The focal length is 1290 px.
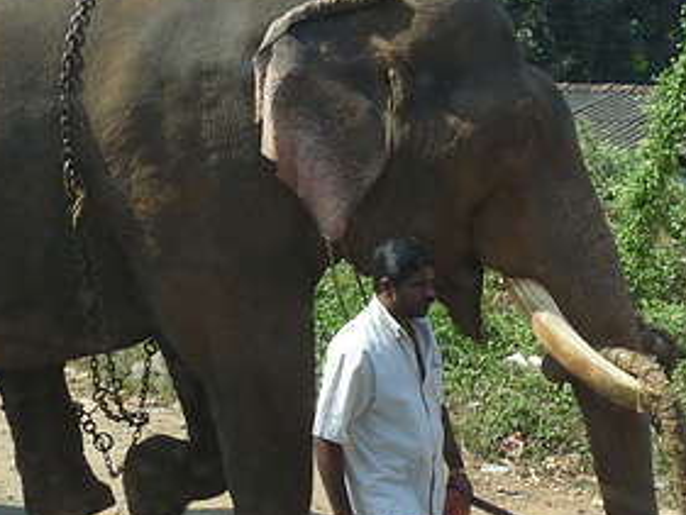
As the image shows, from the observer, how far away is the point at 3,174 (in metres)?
4.66

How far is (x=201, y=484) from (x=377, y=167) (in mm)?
1686

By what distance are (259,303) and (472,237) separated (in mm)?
760

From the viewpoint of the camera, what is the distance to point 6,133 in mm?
4624

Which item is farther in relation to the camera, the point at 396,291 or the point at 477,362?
the point at 477,362

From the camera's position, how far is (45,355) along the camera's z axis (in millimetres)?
4999

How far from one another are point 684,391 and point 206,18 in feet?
15.1

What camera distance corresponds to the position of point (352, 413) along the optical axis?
360cm

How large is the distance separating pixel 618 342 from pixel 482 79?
0.97 meters

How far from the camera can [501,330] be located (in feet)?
28.2

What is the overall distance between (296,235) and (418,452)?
3.52ft

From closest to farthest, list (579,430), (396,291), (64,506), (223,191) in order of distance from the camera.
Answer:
(396,291) < (223,191) < (64,506) < (579,430)

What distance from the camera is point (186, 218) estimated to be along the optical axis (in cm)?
442

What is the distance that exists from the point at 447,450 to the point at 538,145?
1.05 m

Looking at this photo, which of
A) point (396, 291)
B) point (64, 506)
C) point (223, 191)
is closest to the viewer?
point (396, 291)

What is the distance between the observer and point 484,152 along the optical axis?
4.28m

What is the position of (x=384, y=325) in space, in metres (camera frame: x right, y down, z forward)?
(0.11, 0.19, 3.64)

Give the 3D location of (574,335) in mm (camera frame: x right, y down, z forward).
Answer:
(717, 242, 4091)

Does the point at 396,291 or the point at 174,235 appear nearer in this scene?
the point at 396,291

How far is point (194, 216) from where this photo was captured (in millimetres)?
4409

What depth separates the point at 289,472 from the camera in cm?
454

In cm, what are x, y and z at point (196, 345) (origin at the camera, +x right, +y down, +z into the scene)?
(-52, 31, 456)

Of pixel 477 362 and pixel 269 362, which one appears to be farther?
pixel 477 362
